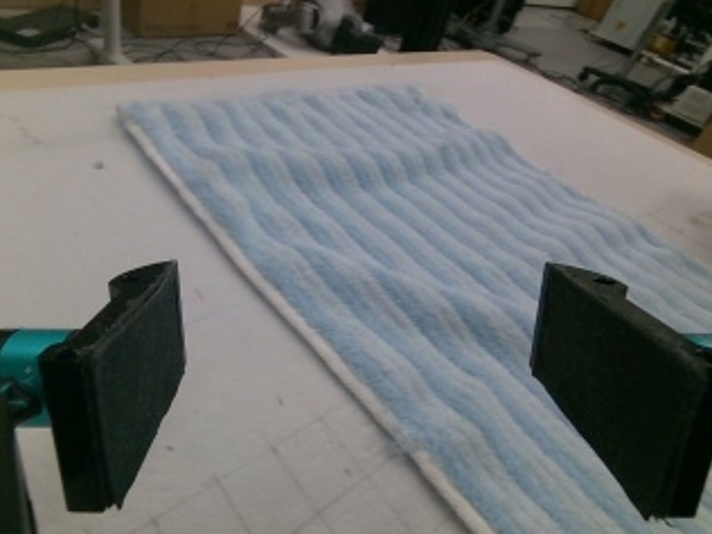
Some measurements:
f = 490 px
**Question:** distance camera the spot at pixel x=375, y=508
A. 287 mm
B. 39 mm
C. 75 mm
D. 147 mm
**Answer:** D.

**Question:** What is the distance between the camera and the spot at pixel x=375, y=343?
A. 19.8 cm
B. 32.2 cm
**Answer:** A.

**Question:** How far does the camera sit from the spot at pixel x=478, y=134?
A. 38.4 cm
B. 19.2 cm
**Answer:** A.

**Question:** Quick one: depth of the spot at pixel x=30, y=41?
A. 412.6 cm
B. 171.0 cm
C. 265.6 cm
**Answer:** B.

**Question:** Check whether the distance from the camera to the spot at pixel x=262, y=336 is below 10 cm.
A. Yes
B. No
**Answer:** B.

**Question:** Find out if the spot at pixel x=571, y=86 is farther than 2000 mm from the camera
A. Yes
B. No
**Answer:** A.

